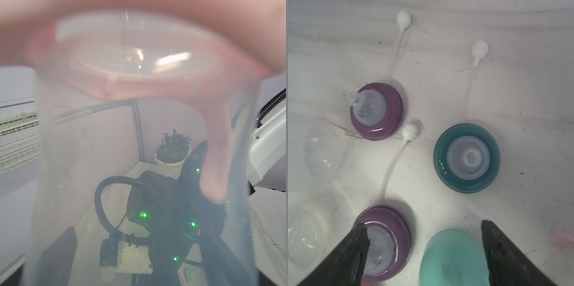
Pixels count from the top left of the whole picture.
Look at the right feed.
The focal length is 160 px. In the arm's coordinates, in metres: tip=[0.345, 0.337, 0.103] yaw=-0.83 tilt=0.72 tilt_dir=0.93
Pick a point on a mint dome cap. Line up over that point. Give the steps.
Mint dome cap: pixel (452, 258)
Going straight down, the gripper lands at: (436, 208)
Offset right in the image ≈ 0.016 m
Offset up in the image ≈ -0.033 m
Image right, in the arm's axes = (cos(yaw), sin(yaw)) = (cos(-0.83), sin(-0.83)) = (0.675, -0.738)
Image up, in the arm's axes = (-sin(yaw), cos(yaw)) = (0.738, 0.675)
Move = offset right × image right + offset up × image up = 0.016 × (0.675, -0.738) + (-0.033) × (0.738, 0.675) = (-0.014, -0.034) m
Goal = tip + move = (0.345, 0.337) + (-0.014, -0.034) = (0.331, 0.303) m
Distance to move = √((-0.014)² + (-0.034)²) = 0.037 m
Lined up to begin with (within 0.02 m)? 0.037 ≥ 0.02, so no
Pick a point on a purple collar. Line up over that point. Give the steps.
Purple collar: pixel (397, 230)
Going straight down, the gripper lands at: (436, 208)
Offset right in the image ≈ -0.037 m
Offset up in the image ≈ -0.018 m
Image right, in the arm's axes = (cos(yaw), sin(yaw)) = (cos(-0.83), sin(-0.83)) = (0.675, -0.738)
Image up, in the arm's axes = (-sin(yaw), cos(yaw)) = (0.738, 0.675)
Move = offset right × image right + offset up × image up = -0.037 × (0.675, -0.738) + (-0.018) × (0.738, 0.675) = (-0.038, 0.015) m
Goal = tip + move = (0.345, 0.337) + (-0.038, 0.015) = (0.307, 0.352) m
Distance to move = √((-0.038)² + 0.015²) = 0.041 m
Lined up to begin with (within 0.02 m)? 0.041 ≥ 0.02, so no
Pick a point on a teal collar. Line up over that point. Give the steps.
Teal collar: pixel (467, 158)
Going straight down, the gripper lands at: (436, 208)
Offset right in the image ≈ 0.033 m
Offset up in the image ≈ 0.047 m
Image right, in the arm's axes = (cos(yaw), sin(yaw)) = (cos(-0.83), sin(-0.83)) = (0.675, -0.738)
Image up, in the arm's axes = (-sin(yaw), cos(yaw)) = (0.738, 0.675)
Move = offset right × image right + offset up × image up = 0.033 × (0.675, -0.738) + 0.047 × (0.738, 0.675) = (0.057, 0.007) m
Goal = tip + move = (0.345, 0.337) + (0.057, 0.007) = (0.402, 0.344) m
Distance to move = √(0.057² + 0.007²) = 0.057 m
Lined up to begin with (within 0.02 m)? 0.057 ≥ 0.02, so no
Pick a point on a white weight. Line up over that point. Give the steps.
White weight: pixel (480, 48)
Going straight down, the gripper lands at: (436, 208)
Offset right in the image ≈ 0.055 m
Offset up in the image ≈ 0.168 m
Image right, in the arm's axes = (cos(yaw), sin(yaw)) = (cos(-0.83), sin(-0.83)) = (0.675, -0.738)
Image up, in the arm's axes = (-sin(yaw), cos(yaw)) = (0.738, 0.675)
Move = offset right × image right + offset up × image up = 0.055 × (0.675, -0.738) + 0.168 × (0.738, 0.675) = (0.161, 0.073) m
Goal = tip + move = (0.345, 0.337) + (0.161, 0.073) = (0.506, 0.410) m
Distance to move = √(0.161² + 0.073²) = 0.177 m
Lined up to begin with (within 0.02 m)? 0.177 ≥ 0.02, so no
